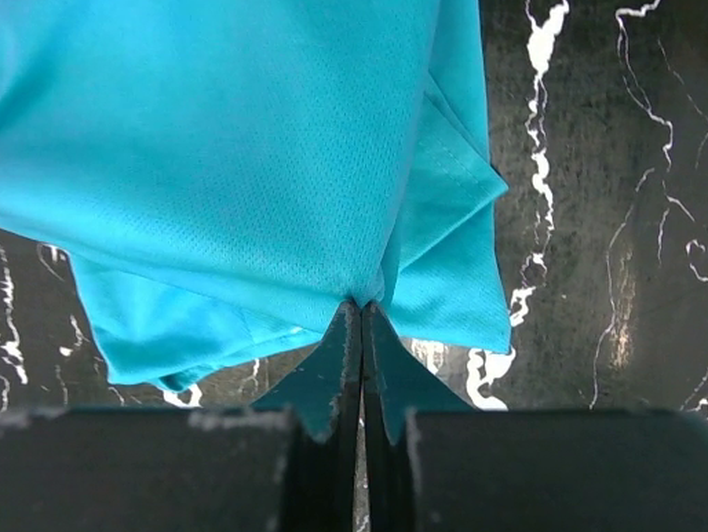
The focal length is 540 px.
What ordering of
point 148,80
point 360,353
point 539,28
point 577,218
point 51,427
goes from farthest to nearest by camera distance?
point 577,218 → point 539,28 → point 148,80 → point 360,353 → point 51,427

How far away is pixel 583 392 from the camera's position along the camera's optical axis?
278 mm

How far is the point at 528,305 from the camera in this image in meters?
0.265

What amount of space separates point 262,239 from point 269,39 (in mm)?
65

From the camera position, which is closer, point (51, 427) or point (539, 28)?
point (51, 427)

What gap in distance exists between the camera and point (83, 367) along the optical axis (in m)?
0.302

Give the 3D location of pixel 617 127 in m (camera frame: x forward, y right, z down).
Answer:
(0.232, 0.116, -0.061)

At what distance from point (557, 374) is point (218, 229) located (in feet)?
0.641

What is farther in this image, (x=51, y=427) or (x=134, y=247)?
(x=134, y=247)

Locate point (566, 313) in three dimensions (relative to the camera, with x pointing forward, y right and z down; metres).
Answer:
(0.264, 0.105, 0.023)

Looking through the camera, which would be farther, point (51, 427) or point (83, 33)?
point (83, 33)

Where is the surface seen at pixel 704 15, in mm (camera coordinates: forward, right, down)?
(213, 145, -103)

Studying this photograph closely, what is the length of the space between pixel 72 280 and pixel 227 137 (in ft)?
0.530

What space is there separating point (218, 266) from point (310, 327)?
3.4 cm

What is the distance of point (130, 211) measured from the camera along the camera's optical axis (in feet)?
0.563

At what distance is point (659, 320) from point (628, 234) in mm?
48

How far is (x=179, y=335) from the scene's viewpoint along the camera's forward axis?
0.896ft

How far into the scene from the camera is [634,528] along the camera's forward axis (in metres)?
0.030

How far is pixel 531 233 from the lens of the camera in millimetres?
252

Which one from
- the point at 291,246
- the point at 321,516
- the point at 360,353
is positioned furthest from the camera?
the point at 291,246

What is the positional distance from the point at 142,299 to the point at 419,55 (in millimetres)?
186

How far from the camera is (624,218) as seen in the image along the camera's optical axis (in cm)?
24.5

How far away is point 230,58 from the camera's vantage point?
0.177 m
